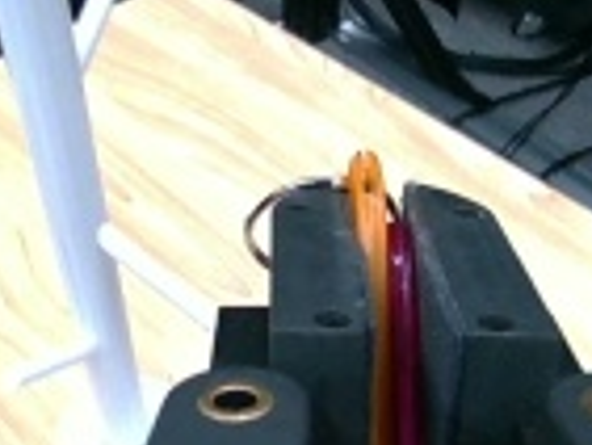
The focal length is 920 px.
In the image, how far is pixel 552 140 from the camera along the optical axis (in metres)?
1.564

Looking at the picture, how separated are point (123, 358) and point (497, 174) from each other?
10.33 inches

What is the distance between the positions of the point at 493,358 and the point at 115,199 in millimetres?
448

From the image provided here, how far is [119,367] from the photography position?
34.1 centimetres

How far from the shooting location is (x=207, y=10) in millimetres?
643

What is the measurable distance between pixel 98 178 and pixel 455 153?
0.293 m

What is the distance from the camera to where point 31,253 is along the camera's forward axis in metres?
0.480

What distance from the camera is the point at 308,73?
58.7 cm

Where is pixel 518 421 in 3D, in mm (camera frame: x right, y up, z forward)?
(19, -17, 77)

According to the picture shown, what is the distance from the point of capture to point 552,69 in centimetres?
167.3

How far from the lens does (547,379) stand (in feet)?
0.252

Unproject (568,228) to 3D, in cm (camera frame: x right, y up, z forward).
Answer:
(14.5, -0.3, 48.6)

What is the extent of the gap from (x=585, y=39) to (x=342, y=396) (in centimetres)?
177.5

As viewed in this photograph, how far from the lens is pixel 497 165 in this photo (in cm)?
52.3

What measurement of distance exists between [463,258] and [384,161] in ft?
1.438

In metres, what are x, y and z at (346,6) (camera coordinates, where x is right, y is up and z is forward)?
(0.095, 0.405, 1.714)

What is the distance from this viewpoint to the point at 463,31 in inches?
69.26
